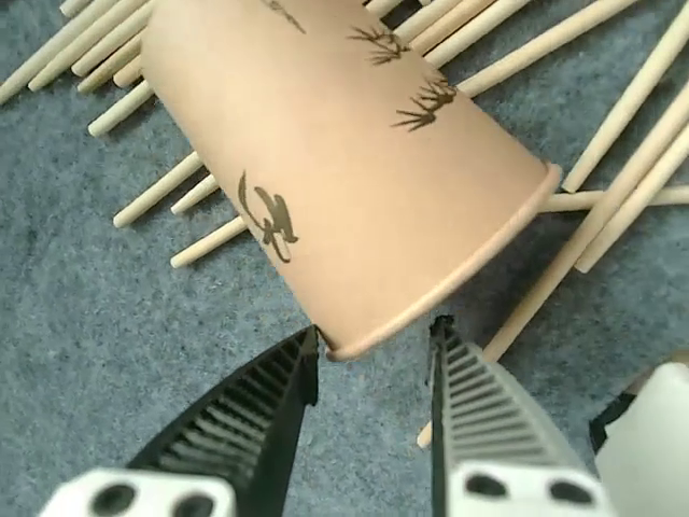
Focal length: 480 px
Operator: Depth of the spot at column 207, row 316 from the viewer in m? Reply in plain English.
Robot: That's 0.202 m.
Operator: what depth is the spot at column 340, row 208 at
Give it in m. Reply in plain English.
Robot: About 0.104 m.
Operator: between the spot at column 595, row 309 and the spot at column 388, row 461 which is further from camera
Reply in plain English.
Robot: The spot at column 388, row 461, by depth.
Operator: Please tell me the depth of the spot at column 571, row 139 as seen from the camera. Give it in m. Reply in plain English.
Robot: Looks like 0.141 m.
